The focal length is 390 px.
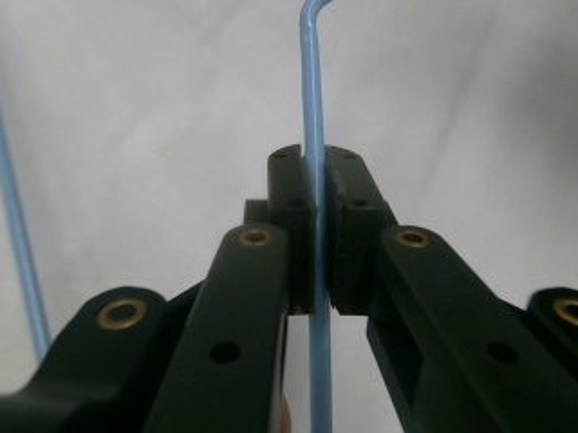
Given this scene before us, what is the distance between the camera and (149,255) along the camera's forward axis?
0.143 meters

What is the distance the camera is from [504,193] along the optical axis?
0.199 m

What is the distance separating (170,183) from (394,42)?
5.63 inches

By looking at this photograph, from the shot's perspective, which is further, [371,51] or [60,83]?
[371,51]

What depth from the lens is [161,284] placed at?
0.462 ft

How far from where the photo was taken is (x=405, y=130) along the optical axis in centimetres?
19.3

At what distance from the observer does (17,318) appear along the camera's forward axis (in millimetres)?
126

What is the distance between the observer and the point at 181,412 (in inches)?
1.69

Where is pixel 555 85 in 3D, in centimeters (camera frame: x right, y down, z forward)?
(16.1, -7.9, 23.5)

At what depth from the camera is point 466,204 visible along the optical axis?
0.623 ft

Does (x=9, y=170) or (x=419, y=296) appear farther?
(x=9, y=170)

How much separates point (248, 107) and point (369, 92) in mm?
63

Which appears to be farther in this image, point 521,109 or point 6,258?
point 521,109

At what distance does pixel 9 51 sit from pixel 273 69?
0.107 metres

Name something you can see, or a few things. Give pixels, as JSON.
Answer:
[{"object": "hanger", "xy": [6, 181]}]

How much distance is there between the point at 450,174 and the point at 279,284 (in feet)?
0.509

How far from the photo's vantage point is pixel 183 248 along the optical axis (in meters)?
0.147

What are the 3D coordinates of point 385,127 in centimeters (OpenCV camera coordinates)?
(4.7, -4.4, 19.1)
